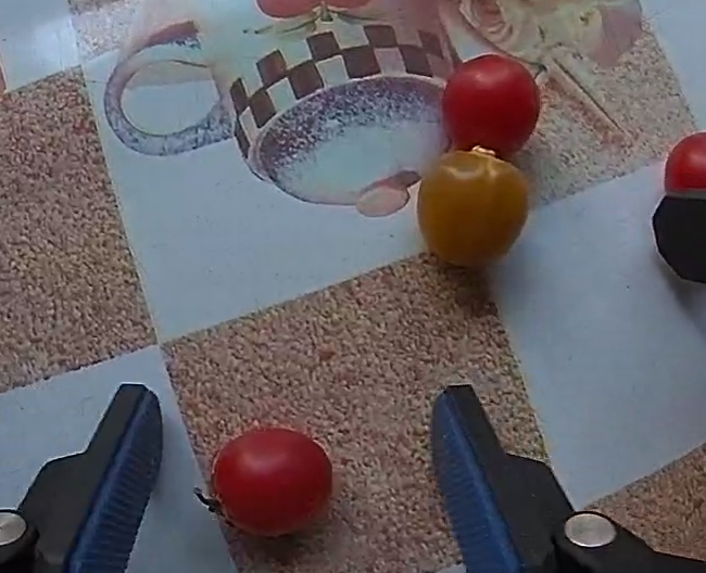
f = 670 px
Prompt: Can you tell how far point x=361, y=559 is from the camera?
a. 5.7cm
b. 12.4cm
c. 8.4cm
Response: b.

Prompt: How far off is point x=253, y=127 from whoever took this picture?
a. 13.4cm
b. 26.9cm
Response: a.

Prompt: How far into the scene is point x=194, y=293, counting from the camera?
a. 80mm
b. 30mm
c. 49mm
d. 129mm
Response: d.

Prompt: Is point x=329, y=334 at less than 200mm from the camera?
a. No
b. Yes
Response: b.

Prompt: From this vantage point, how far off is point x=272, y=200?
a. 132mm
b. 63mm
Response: a.

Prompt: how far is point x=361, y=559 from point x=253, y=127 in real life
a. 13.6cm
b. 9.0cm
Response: b.

